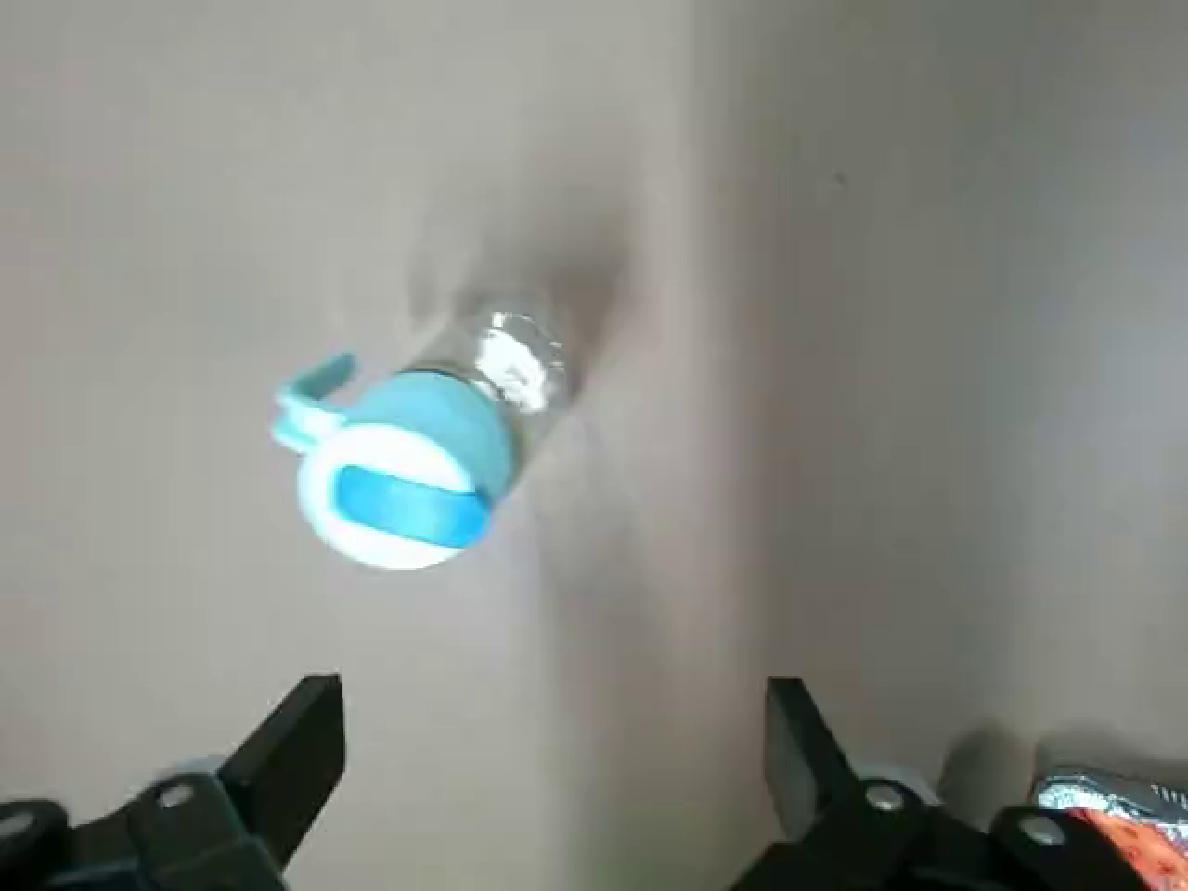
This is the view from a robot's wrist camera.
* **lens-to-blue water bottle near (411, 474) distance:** 23.9 centimeters
